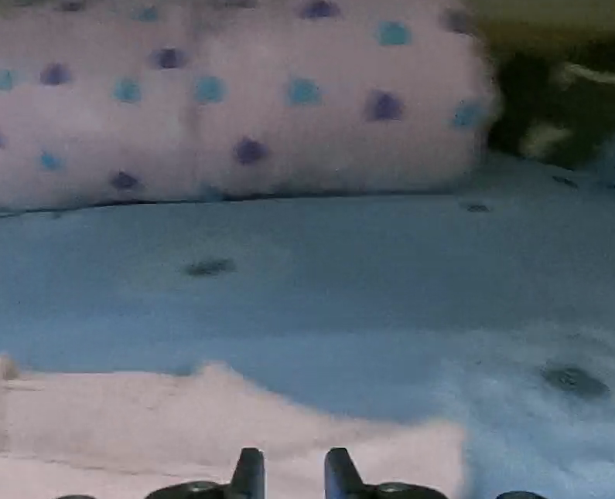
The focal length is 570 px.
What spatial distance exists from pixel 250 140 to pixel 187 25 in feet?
0.663

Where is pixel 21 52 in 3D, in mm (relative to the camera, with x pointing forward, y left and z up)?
(762, 426, 311)

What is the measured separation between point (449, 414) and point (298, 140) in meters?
0.485

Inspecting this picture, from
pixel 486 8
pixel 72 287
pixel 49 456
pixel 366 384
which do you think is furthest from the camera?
pixel 486 8

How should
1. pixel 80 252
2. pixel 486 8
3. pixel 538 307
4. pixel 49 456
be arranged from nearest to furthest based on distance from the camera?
pixel 49 456 → pixel 538 307 → pixel 80 252 → pixel 486 8

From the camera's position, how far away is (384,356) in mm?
376

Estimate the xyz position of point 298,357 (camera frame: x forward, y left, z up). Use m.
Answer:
(0.381, 0.006, -0.072)

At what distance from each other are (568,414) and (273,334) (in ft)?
0.705

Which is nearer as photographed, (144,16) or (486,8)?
(144,16)

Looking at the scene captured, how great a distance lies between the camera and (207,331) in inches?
17.32

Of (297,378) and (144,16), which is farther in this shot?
(144,16)

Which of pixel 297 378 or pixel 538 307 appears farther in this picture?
pixel 538 307

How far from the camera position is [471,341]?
15.26 inches

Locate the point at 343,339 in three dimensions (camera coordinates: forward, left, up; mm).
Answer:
(398, -25, -62)

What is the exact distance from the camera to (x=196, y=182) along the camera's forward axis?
0.780 meters

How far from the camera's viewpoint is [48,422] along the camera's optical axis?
1.075ft

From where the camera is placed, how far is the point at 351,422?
29.7 cm

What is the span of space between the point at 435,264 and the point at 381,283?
7.3cm

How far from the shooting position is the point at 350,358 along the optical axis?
378 millimetres

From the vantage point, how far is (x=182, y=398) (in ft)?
1.096

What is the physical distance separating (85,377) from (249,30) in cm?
52.4

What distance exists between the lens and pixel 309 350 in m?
0.388

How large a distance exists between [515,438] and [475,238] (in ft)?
1.150
